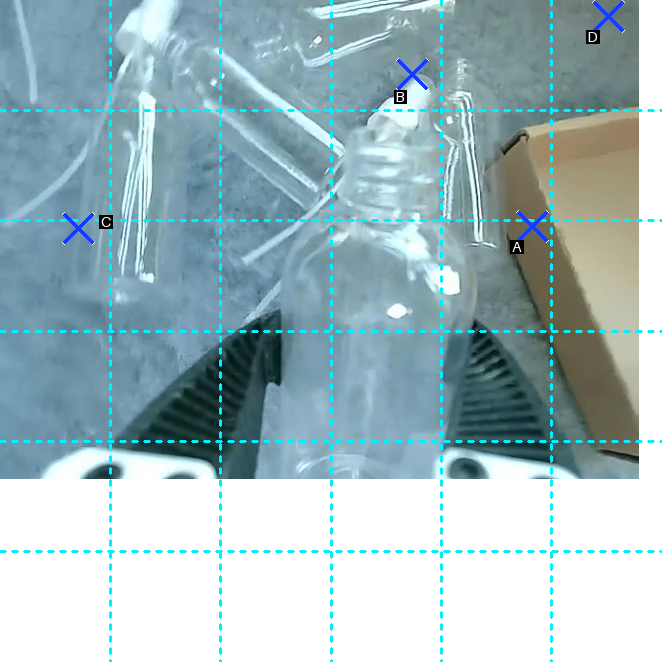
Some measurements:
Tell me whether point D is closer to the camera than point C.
no
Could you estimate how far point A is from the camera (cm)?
22.1 centimeters
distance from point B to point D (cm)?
16.2 centimeters
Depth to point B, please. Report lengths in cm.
27.1 centimeters
